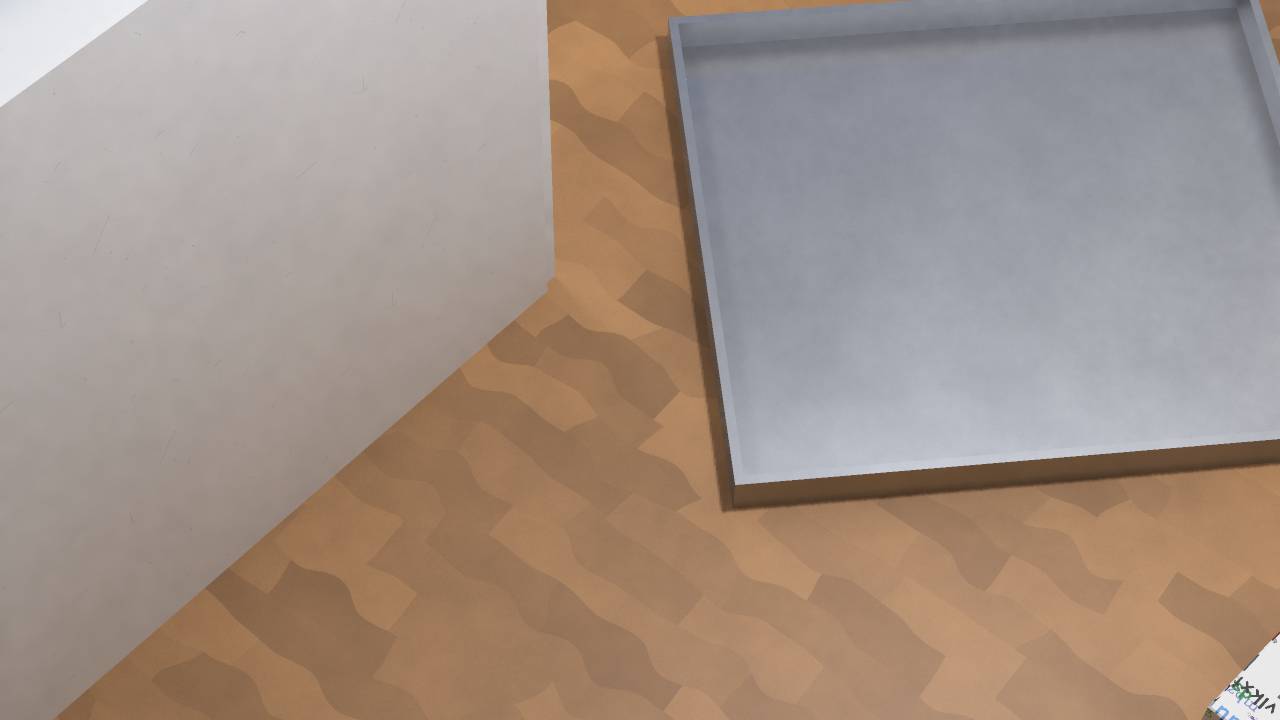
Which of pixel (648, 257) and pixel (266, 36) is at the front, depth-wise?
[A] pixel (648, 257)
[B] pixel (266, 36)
[B]
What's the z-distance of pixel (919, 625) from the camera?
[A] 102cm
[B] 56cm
[A]
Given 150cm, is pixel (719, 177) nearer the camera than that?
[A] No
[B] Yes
[B]
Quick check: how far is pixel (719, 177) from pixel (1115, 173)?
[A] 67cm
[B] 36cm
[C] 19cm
[C]
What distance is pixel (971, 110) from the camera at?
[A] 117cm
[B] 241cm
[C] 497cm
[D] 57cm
[A]
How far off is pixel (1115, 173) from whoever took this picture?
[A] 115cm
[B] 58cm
[A]
